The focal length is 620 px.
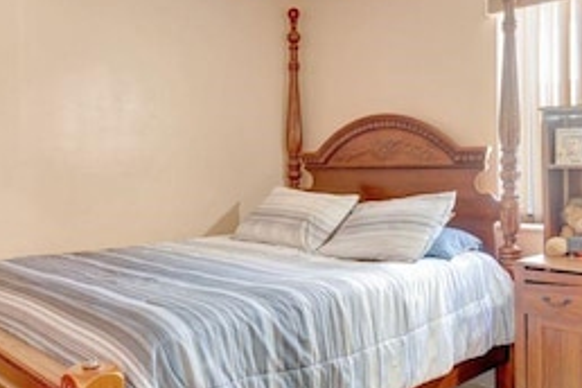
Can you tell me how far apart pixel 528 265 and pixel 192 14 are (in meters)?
2.51

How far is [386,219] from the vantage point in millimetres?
3234

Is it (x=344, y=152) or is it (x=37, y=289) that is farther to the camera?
(x=344, y=152)

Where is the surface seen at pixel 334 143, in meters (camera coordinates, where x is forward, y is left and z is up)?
(4.23, -0.30, 0.35)

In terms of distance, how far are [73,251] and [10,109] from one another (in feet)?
2.74

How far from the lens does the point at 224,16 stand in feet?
13.5

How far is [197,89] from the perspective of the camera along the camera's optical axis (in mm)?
3983

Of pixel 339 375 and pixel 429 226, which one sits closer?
pixel 339 375

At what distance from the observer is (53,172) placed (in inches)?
131

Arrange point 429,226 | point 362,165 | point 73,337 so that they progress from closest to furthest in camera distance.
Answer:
1. point 73,337
2. point 429,226
3. point 362,165

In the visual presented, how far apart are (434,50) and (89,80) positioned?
2015 mm

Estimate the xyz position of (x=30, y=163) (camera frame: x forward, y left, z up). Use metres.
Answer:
(3.24, 1.37, 0.17)

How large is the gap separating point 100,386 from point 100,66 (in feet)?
7.72

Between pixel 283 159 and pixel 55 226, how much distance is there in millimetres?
1770

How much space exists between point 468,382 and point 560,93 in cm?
157

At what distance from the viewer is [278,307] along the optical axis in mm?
2145

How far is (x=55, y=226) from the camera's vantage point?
3.36 m

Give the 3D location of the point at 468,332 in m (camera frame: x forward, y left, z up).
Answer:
(2.91, -0.81, -0.63)

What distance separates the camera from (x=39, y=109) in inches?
128

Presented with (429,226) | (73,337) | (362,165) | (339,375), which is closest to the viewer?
(73,337)

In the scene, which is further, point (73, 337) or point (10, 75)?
point (10, 75)

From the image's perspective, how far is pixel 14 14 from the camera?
10.3ft

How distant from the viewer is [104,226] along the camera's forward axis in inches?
141
